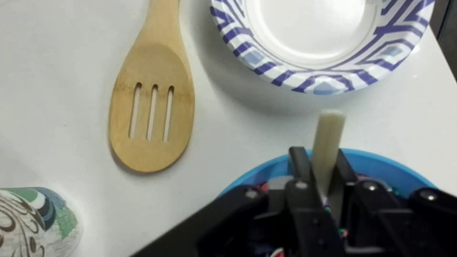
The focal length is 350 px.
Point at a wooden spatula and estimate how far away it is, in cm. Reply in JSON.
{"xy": [152, 67], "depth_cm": 25.4}
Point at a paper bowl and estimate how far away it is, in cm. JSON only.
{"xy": [312, 18], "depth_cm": 25.9}
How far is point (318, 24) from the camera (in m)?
0.26
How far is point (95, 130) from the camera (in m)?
0.26
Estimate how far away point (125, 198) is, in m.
0.26
